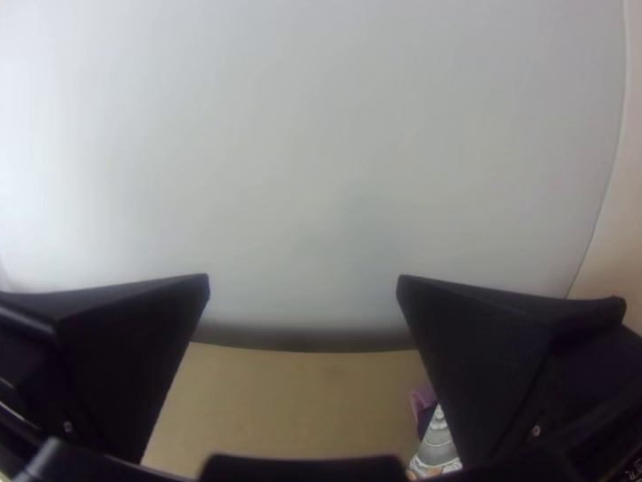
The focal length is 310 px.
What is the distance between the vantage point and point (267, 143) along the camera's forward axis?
1.411 ft

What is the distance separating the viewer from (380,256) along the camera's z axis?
52.8cm

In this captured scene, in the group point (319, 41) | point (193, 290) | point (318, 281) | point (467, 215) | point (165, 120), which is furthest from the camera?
point (318, 281)

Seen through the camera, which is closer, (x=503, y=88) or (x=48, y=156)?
(x=503, y=88)

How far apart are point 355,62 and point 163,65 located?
0.290m

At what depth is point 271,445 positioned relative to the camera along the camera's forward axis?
0.361 m

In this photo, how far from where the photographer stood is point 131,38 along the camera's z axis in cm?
33.6

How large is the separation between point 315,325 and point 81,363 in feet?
1.975

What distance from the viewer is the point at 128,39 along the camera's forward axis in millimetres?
336

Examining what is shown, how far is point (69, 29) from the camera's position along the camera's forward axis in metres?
0.311

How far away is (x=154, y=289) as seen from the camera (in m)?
0.073

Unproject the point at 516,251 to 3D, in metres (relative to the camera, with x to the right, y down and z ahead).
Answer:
(0.389, 0.031, 0.521)

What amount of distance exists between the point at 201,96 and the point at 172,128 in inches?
2.95

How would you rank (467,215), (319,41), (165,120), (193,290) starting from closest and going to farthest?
(193,290)
(319,41)
(165,120)
(467,215)

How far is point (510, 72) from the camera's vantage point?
350 mm

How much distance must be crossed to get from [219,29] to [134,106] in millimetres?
194

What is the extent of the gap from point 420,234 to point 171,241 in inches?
17.80

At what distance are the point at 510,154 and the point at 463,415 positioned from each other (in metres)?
0.483

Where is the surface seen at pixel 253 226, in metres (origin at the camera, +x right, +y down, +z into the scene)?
(-0.112, -0.024, 0.505)

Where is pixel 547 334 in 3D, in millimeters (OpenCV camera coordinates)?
(43, 19, 44)

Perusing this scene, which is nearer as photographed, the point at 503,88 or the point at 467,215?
the point at 503,88

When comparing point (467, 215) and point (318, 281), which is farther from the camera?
point (318, 281)

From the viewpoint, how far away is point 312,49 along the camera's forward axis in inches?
13.97
